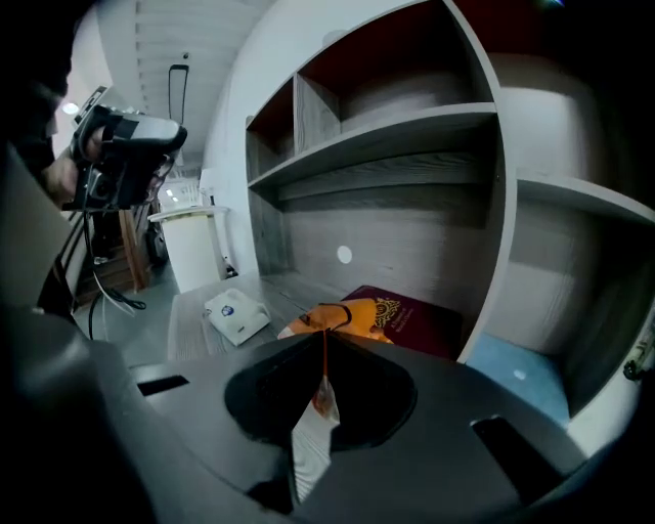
The z-distance from the camera to the maroon booklet seen at (x=413, y=316) is 9.9 in.
The direct distance between the spot at pixel (x=368, y=119) and the maroon booklet seen at (x=413, y=316) works out to 16.4 in.
From the lens, the spot at pixel (x=192, y=213) is about 27.5 in away.
In terms of distance to the camera, between the spot at pixel (x=369, y=132) and the spot at pixel (x=291, y=146) the larger belongs to the spot at pixel (x=291, y=146).
The distance of the spot at pixel (x=269, y=241) from the spot at pixel (x=369, y=132) is about 19.8 in.
The segment joining the spot at pixel (x=192, y=213) and the spot at pixel (x=347, y=241) has a length of 35.4 in.
The spot at pixel (x=347, y=241) is at a depth of 15.7 in.
The depth at the spot at pixel (x=269, y=241) is 22.5 in.
